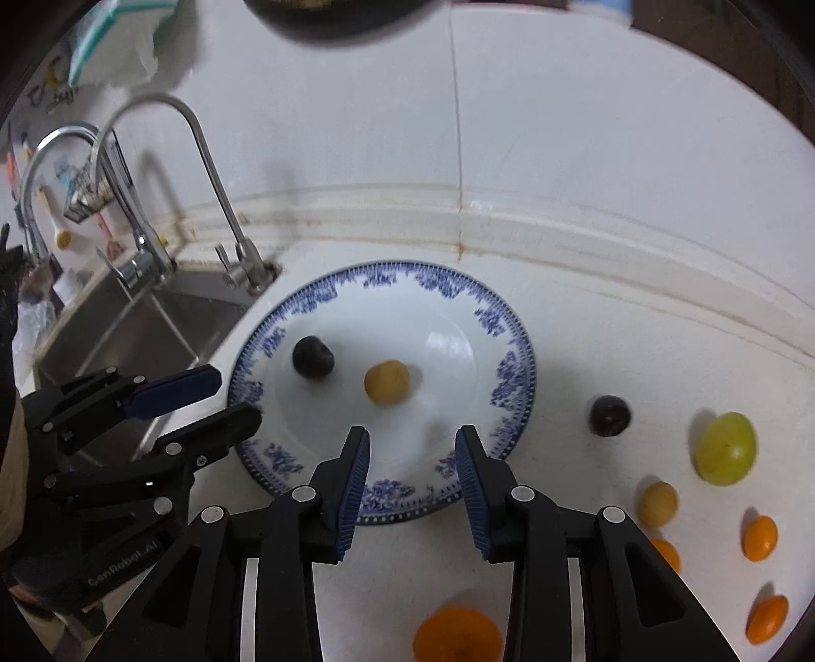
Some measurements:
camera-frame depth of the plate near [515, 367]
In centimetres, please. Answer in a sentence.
The depth of the plate near [515, 367] is 19.9 centimetres.
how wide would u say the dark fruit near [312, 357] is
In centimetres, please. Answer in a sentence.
The physical width of the dark fruit near [312, 357] comes out to 3.2 centimetres.
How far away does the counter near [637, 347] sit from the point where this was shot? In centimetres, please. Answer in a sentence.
Seen from the camera, the counter near [637, 347] lies at a depth of 21.2 centimetres.
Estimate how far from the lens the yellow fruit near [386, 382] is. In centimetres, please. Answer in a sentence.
The distance between the lens and the yellow fruit near [386, 382] is 19.4 centimetres.
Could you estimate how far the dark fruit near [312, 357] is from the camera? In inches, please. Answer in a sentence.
In camera coordinates, the dark fruit near [312, 357] has a depth of 8.5 inches.
